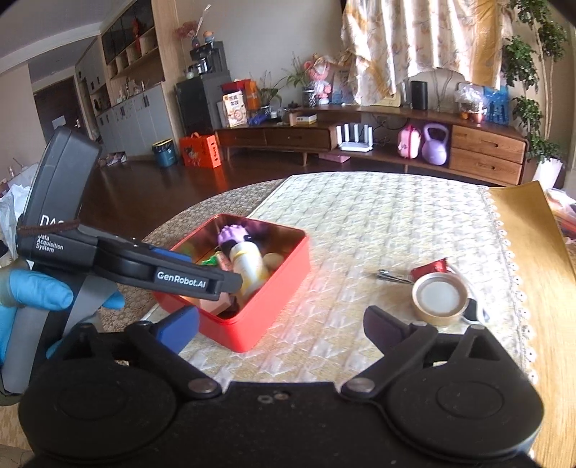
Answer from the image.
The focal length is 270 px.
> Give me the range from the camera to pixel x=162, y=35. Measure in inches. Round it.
Maybe 79 in.
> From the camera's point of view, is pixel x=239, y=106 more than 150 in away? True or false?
false
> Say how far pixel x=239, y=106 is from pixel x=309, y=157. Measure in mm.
About 805 mm.
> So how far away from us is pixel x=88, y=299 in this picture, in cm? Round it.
Somewhere near 15 cm.
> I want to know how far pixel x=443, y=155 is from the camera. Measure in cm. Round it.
Somewhere near 138 cm.
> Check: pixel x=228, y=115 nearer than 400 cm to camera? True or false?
true
